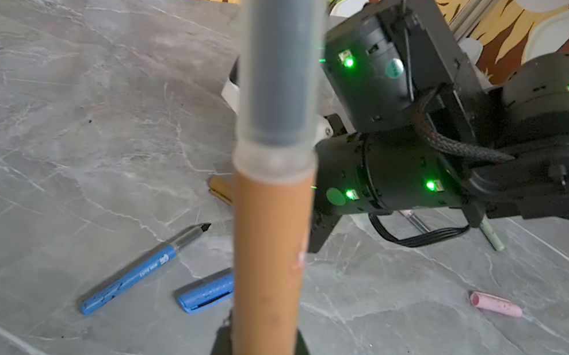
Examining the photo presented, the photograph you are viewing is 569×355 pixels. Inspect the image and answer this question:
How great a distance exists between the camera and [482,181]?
0.680 feet

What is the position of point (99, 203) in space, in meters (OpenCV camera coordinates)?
(-0.164, 0.020, 0.337)

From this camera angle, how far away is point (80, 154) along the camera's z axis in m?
0.353

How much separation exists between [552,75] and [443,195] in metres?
0.082

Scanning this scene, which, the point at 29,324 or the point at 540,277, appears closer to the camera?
the point at 29,324

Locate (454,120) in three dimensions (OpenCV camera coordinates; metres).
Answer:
(0.091, -0.030, 0.215)

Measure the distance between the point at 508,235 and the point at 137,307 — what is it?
0.467 meters

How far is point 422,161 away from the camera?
0.238 m

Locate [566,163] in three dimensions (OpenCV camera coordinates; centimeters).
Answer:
(12.4, -0.7, 18.1)

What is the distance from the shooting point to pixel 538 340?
1.516ft

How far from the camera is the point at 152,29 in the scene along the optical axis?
481mm

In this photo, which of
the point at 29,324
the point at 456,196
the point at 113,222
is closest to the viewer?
the point at 456,196

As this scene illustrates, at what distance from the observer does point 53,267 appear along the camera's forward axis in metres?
0.298

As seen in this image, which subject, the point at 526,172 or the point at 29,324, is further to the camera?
the point at 29,324

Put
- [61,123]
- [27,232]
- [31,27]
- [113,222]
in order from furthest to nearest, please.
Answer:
1. [31,27]
2. [61,123]
3. [113,222]
4. [27,232]

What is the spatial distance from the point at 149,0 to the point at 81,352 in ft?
1.388

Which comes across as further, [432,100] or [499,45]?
[499,45]

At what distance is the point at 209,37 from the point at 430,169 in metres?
0.386

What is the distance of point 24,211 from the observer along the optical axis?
309 mm

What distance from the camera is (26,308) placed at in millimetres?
278

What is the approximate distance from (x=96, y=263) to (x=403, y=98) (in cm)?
26.0

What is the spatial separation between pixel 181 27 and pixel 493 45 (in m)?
0.659

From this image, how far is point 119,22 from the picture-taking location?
46.4 cm
